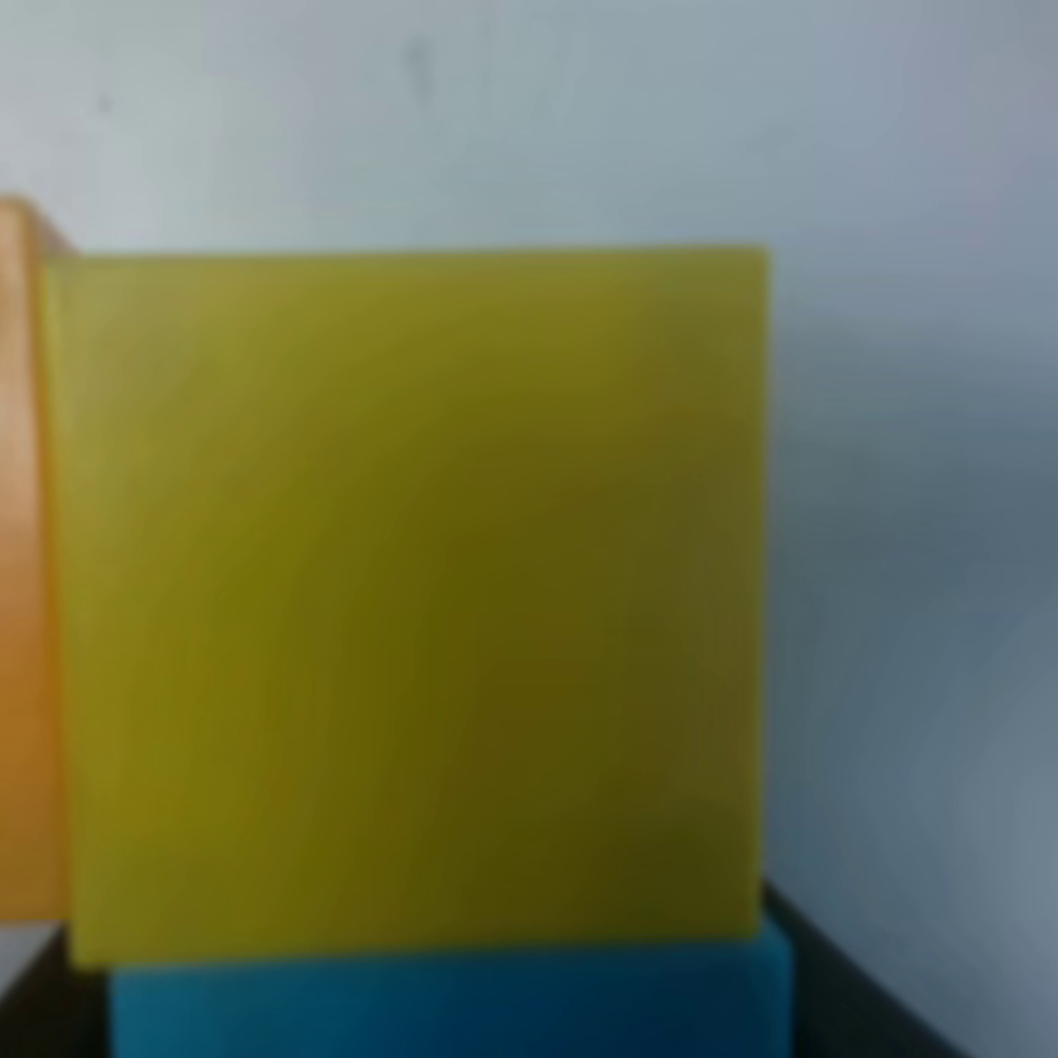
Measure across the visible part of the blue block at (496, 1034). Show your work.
Physical size ~ 4.2 cm
Edges: (111, 1034), (791, 1034)
Size in pixels = 791 - 111 = 680 px
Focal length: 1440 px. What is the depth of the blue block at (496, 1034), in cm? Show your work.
Distance from the camera = focal length * physical size / size in pixels = 1440 * 4.2 / 680 = 8.9 cm
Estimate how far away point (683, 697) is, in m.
0.09
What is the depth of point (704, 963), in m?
0.09
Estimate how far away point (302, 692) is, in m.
0.09
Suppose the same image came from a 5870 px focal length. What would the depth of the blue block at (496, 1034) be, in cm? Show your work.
Distance from the camera = focal length * physical size / size in pixels = 5870 * 4.2 / 680 = 36.3 cm
